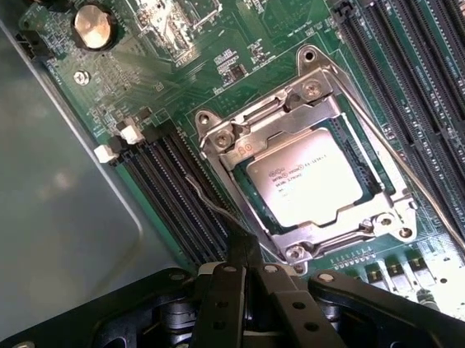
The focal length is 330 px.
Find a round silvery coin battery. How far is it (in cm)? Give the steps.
Position in the image: (92, 25)
Endpoints: (94, 5), (94, 50)
Size in the image = 50 - 5 = 45 px
True size ≈ 2.1 cm
Distance from the camera = focal length * true size / size in the image = 330 * 2.1 / 45 = 15.4 cm
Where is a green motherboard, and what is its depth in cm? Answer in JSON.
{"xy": [272, 27], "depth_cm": 13.8}
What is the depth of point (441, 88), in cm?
12.6
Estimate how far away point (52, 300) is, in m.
0.12
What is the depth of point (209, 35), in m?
0.15
